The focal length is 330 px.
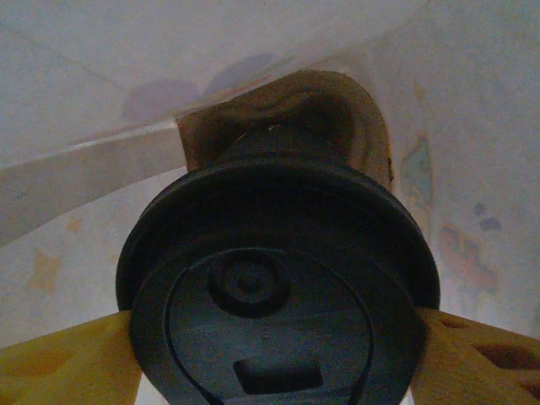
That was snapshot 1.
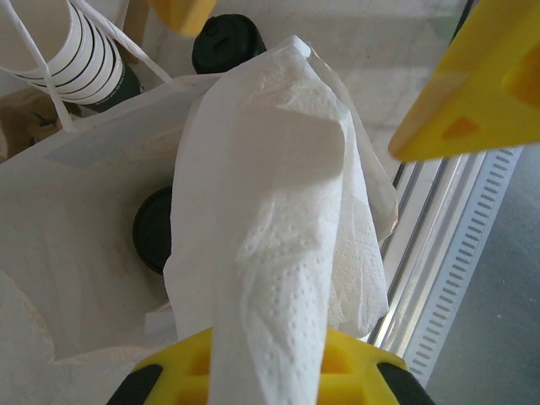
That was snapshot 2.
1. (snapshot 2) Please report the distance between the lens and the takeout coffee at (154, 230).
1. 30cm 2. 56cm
1. 30cm
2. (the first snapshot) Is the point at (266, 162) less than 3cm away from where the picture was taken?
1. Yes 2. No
2. No
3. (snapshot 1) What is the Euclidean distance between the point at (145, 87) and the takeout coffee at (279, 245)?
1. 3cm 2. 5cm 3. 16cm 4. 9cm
3. 16cm
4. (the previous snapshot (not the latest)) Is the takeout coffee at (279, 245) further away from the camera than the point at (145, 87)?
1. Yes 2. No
2. No
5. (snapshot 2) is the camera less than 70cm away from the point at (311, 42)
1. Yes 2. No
1. Yes
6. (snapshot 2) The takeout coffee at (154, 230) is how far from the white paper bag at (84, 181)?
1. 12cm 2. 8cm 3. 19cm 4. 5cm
2. 8cm
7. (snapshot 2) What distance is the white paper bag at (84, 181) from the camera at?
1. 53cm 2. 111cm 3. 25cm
3. 25cm
